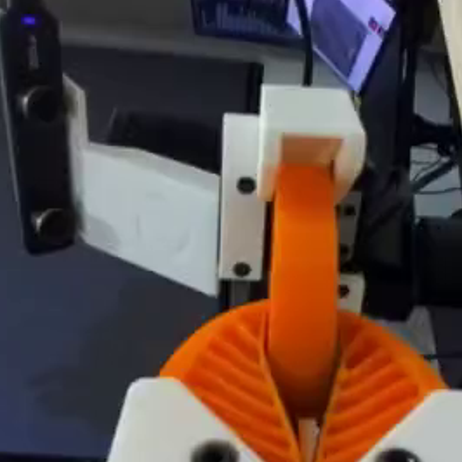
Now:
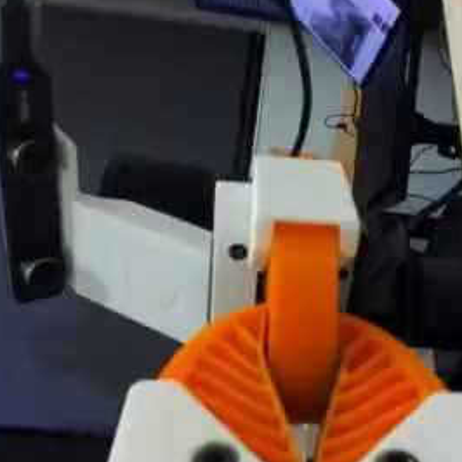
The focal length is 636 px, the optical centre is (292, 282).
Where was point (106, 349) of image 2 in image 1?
[111, 376]
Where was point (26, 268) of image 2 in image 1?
[37, 218]
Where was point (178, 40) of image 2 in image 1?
[178, 73]
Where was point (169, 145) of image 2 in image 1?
hidden
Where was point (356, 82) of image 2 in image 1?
[354, 91]
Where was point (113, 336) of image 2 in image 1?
[118, 362]
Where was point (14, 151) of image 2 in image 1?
[24, 99]
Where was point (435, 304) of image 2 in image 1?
[441, 259]
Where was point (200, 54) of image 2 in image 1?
[200, 85]
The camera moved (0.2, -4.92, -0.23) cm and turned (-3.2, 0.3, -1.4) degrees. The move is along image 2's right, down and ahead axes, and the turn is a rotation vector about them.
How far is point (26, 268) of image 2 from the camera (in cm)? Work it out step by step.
Match in image 1: (37, 218)
Lens distortion: small
With the camera's turn undone = (37, 218) rotated by (3.2, -0.3, 1.4) degrees = (33, 175)
Parallax in y = 175 - 268 = -93 px
Pixels from centre = 175 - 282 = -107 px
Depth = (focal length * move down - pixels from centre * move ahead) / parallax = (636 * (-4.92) - (-107) * (-0.23)) / (-93) = (-3129.12 - 24.61) / (-93) = -3153.73 / (-93) = 33.9 cm
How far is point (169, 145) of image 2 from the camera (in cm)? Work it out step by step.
Match in image 1: hidden, so can't triangulate
Estimated depth ~ 263.2 cm
